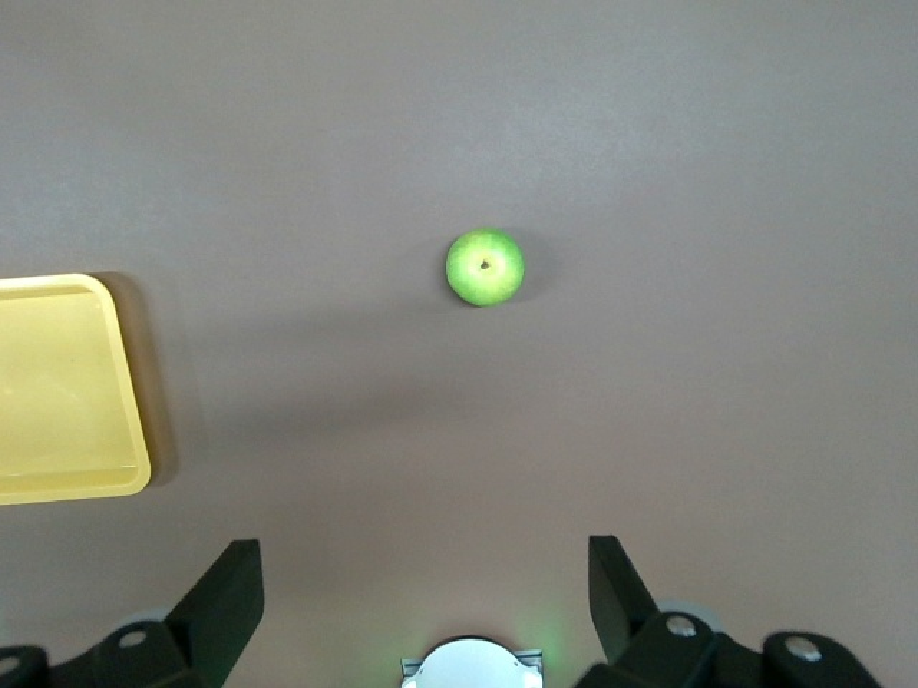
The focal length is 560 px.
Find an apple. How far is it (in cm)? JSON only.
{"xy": [485, 270], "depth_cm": 54.6}
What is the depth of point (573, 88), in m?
0.567
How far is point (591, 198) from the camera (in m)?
0.591
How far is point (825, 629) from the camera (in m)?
0.700
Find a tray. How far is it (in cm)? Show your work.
Location: (58, 387)
Endpoints: (60, 276), (77, 499)
Size in pixels = √((77 - 60)² + (499 - 276)²) = 224 px
Actual size ≈ 26.7 cm
Distance = focal length · actual size / size in pixels = 560 · 26.7 / 224 = 66.8 cm
